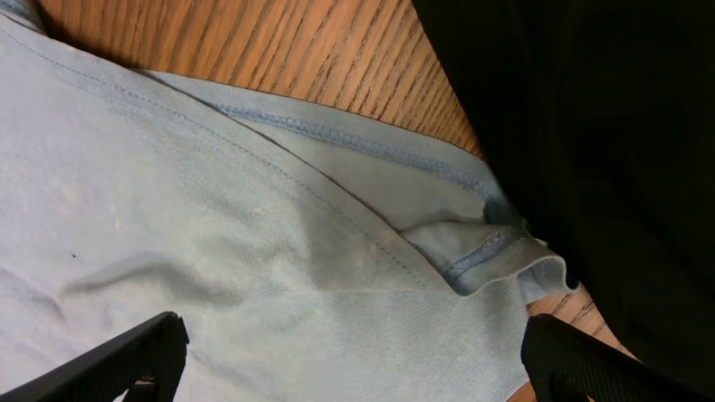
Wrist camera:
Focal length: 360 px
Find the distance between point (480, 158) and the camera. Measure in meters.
0.141 m
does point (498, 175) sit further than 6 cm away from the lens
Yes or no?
Yes
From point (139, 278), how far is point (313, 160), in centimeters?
12.3 cm
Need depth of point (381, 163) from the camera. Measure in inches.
5.9 in
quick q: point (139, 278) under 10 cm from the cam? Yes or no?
No
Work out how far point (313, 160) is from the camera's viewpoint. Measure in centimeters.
15.5 cm
